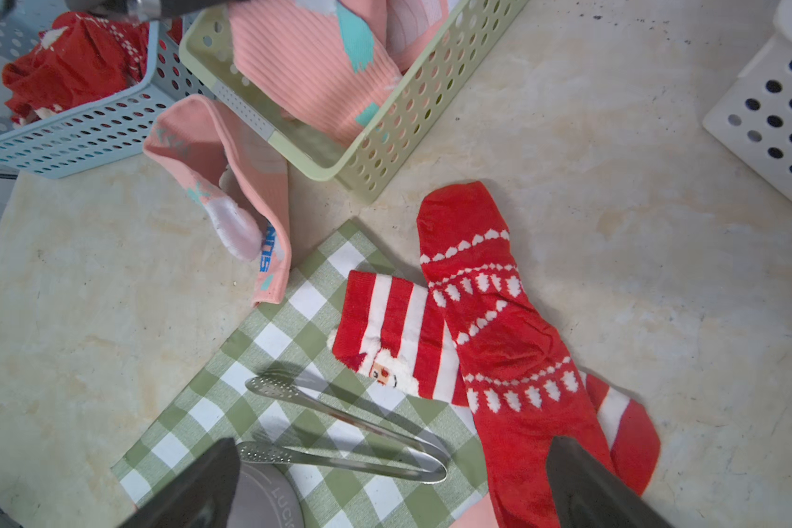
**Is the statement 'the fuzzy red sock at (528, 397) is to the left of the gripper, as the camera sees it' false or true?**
false

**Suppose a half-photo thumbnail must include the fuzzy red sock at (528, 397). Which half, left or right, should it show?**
right

